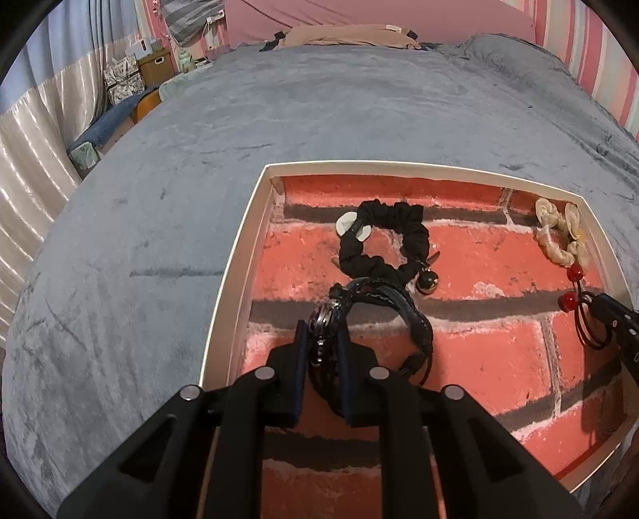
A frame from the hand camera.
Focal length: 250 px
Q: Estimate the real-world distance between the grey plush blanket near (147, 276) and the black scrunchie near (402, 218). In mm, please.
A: 197
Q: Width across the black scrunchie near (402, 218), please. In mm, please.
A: 57
